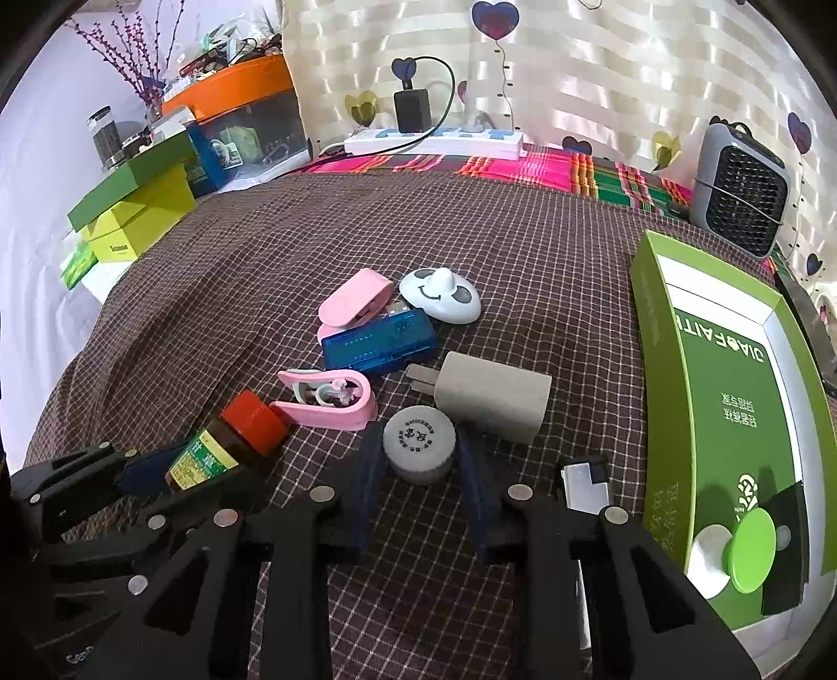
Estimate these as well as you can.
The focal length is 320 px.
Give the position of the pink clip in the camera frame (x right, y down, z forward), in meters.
(-0.037, 0.021, 0.134)
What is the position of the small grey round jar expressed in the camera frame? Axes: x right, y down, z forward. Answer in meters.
(0.001, 0.033, 0.109)
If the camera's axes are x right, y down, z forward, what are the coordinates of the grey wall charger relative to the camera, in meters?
(0.025, 0.015, 0.104)
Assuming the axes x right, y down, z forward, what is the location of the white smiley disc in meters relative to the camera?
(0.011, -0.026, 0.154)
